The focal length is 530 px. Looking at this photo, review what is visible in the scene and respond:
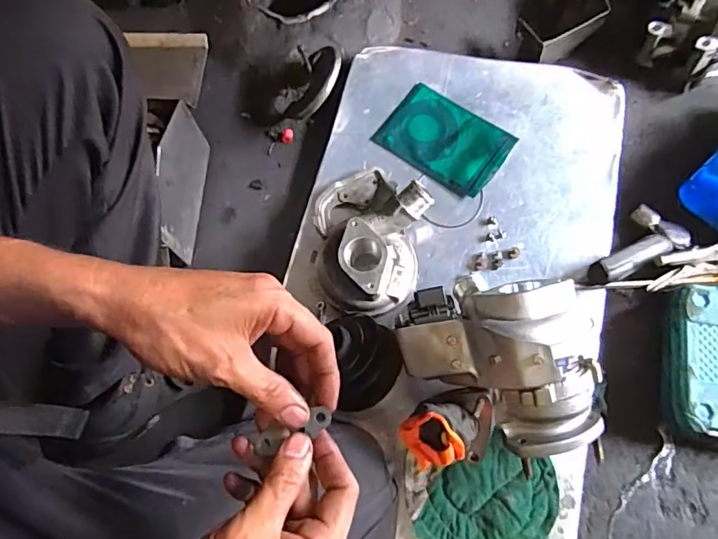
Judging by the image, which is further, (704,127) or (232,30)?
(232,30)

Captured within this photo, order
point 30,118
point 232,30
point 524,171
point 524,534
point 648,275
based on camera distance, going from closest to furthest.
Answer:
1. point 30,118
2. point 524,534
3. point 648,275
4. point 524,171
5. point 232,30

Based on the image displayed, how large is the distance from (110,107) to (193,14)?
652mm

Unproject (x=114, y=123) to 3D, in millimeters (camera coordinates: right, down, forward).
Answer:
(-181, -108, 406)

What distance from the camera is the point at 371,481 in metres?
0.536

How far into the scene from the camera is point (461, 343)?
1.762ft

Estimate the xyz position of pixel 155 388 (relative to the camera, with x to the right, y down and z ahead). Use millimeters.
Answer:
(-235, 138, 627)

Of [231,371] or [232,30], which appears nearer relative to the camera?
[231,371]

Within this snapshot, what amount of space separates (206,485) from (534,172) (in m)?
0.601

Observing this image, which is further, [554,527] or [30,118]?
[554,527]

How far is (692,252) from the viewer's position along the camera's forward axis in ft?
2.227

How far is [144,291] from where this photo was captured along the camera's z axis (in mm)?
299

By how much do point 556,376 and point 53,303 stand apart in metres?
0.416

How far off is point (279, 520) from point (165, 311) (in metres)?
0.131

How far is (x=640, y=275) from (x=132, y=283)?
644mm

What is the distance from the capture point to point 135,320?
295 millimetres

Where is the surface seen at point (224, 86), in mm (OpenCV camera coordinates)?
(-221, -301, 896)

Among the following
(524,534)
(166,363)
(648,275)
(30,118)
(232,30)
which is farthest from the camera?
(232,30)

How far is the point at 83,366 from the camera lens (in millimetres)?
555

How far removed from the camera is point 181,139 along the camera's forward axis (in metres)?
0.758

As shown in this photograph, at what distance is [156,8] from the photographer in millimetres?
958

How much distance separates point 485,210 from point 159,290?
1.799ft

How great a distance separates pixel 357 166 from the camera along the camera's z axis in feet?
2.655
